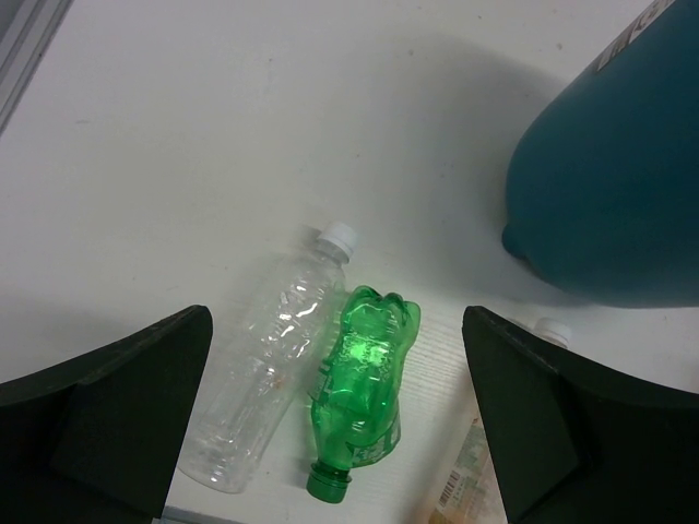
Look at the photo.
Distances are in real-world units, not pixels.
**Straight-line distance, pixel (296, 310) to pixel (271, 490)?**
5.6 inches

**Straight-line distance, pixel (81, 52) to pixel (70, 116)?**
2.5 inches

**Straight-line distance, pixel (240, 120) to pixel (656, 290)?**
14.0 inches

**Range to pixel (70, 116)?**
14.0 inches

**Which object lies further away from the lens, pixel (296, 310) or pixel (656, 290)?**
pixel (296, 310)

